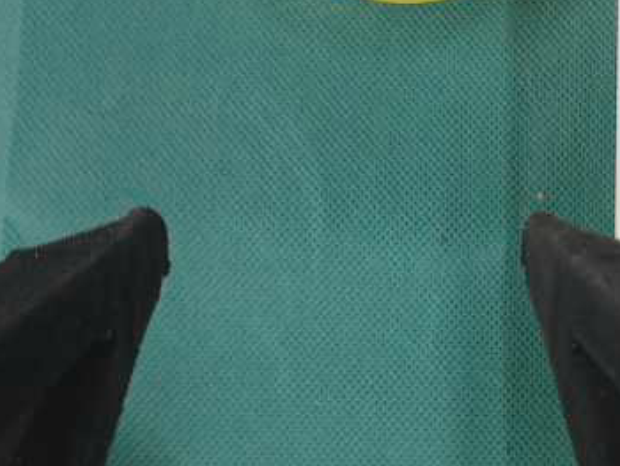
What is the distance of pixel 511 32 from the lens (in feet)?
0.835

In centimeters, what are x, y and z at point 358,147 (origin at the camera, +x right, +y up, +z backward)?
(1.1, 1.9, -25.2)

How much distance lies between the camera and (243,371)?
0.248 meters

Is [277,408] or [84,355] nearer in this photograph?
[84,355]

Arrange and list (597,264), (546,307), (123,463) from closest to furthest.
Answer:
(597,264) < (546,307) < (123,463)

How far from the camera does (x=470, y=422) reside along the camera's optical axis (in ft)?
0.813

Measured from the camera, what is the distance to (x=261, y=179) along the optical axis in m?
0.251

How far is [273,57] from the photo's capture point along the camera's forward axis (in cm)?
25.3

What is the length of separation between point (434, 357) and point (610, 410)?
12.2 centimetres

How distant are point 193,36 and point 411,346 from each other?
0.083 meters

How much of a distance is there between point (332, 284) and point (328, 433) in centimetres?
3.2

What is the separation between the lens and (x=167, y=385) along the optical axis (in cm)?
24.8

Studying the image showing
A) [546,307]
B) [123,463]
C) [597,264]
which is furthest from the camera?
[123,463]

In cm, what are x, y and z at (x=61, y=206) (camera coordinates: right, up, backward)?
(-5.3, 0.6, -25.0)

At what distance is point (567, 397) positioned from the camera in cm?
13.8

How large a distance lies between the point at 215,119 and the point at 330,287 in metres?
0.044

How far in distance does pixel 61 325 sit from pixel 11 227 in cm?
13.6

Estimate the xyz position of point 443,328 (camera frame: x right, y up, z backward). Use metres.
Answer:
(0.029, -0.021, -0.249)

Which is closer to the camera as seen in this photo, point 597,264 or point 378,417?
point 597,264

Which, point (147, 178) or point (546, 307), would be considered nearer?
point (546, 307)

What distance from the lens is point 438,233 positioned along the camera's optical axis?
0.251 m

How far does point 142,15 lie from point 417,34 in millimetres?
60

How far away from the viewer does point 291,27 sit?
25.4cm
